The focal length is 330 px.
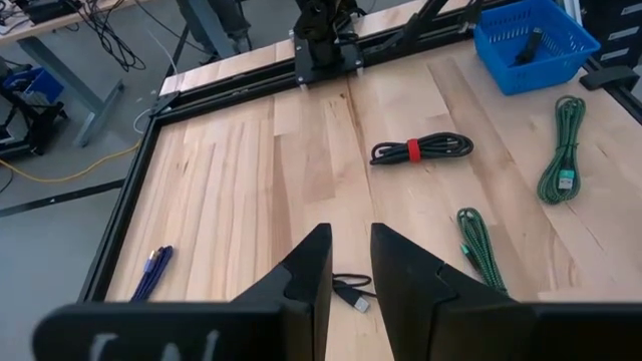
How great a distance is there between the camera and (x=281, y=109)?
0.593 metres

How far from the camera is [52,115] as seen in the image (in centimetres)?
259.3

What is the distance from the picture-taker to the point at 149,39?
9.988 feet

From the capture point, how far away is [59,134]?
255.6 centimetres

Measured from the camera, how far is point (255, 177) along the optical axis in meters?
0.508

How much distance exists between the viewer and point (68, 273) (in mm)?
1664

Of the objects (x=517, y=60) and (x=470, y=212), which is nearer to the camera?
(x=470, y=212)

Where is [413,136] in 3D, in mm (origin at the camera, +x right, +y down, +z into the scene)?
(131, -67, 472)

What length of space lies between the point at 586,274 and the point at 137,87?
10.080 ft

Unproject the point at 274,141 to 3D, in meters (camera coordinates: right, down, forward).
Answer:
(-0.083, -0.070, 0.546)

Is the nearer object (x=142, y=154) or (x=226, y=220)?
(x=226, y=220)

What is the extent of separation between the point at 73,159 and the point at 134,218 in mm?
2305

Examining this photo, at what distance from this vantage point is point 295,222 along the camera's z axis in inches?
17.31

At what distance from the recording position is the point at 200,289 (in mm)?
417

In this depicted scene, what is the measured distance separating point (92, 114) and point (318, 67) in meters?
2.604

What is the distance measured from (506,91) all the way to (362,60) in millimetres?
240

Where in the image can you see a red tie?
(412,150)
